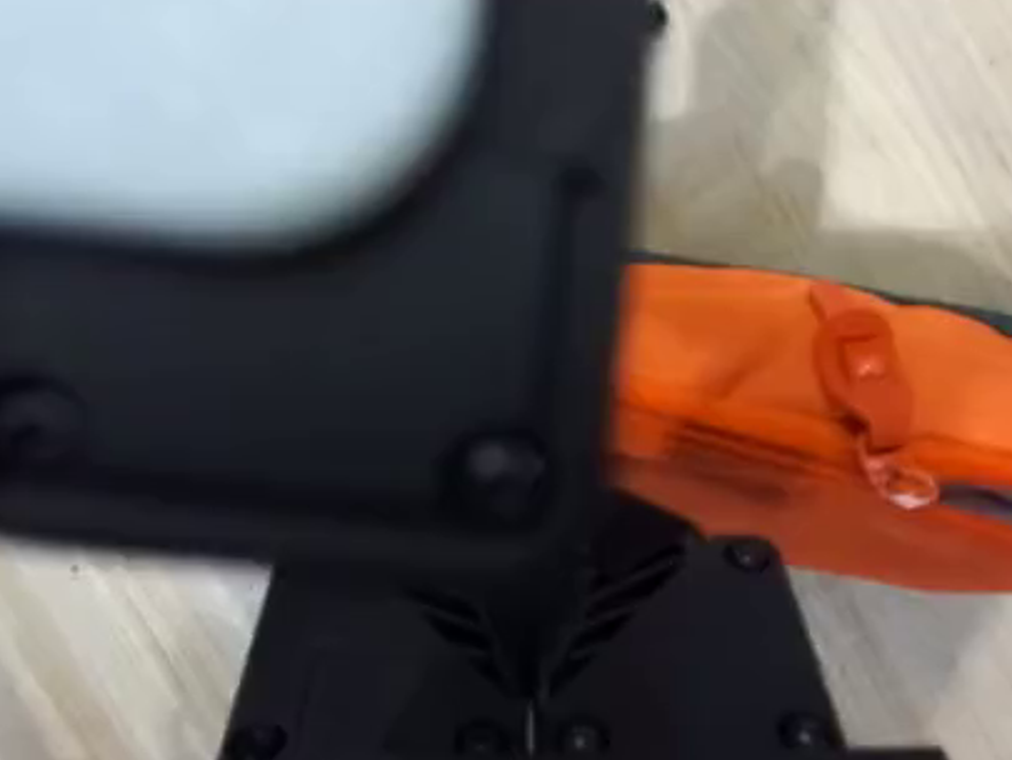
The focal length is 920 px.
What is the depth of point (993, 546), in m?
0.21
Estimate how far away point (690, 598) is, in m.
0.11
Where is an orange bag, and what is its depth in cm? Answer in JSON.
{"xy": [863, 431], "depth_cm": 20.0}
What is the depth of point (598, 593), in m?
0.11
